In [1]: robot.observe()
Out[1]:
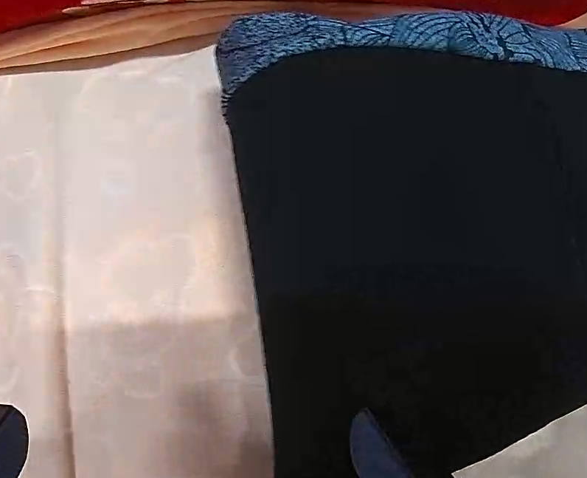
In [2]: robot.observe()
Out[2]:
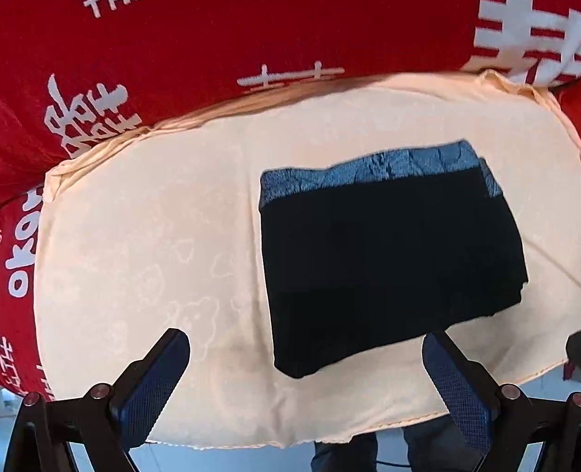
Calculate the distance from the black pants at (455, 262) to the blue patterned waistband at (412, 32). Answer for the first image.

around 9.4cm

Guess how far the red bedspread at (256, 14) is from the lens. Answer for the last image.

around 26.5cm

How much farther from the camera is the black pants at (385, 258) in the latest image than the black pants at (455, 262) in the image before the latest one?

9.4cm

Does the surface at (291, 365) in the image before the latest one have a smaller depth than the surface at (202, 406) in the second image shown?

yes

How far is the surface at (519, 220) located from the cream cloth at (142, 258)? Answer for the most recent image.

around 51.3cm

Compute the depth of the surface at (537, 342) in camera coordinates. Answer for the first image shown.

around 14.8cm

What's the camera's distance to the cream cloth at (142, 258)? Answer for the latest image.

around 36.0cm

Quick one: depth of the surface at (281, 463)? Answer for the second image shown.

around 73.6cm

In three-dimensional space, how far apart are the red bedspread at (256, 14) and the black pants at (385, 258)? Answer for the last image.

around 31.4cm

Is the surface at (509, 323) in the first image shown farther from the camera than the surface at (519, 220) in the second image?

no

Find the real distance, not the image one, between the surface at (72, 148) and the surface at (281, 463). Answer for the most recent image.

around 104.0cm

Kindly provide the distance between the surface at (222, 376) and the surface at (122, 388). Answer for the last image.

around 27.3cm

